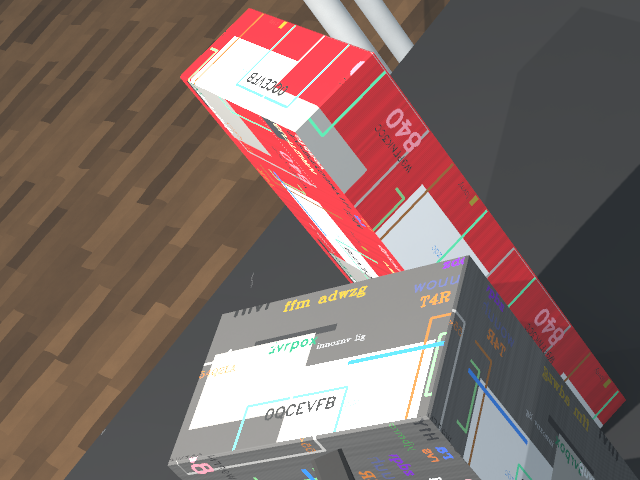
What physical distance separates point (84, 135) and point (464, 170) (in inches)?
70.78

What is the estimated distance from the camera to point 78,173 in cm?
245.6

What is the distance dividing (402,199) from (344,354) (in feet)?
0.308

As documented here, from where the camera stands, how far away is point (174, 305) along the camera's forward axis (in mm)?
2054

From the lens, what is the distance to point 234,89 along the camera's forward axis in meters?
0.561

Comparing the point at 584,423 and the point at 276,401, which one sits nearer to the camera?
the point at 276,401

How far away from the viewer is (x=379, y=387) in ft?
1.483

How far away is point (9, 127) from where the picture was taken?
2715 millimetres

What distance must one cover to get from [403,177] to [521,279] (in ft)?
0.229

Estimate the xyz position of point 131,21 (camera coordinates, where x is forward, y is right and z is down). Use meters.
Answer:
(2.730, -0.321, -0.372)

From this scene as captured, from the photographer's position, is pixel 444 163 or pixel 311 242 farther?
pixel 311 242

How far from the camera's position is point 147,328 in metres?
2.053

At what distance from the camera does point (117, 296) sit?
2.147m

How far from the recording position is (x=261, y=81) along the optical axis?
554 millimetres

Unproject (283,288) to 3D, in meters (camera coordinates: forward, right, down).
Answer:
(0.815, -0.019, 0.025)

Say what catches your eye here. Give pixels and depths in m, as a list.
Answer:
- box (372, 175): 0.540 m

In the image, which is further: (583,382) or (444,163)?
(583,382)

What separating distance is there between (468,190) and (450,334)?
0.120 m
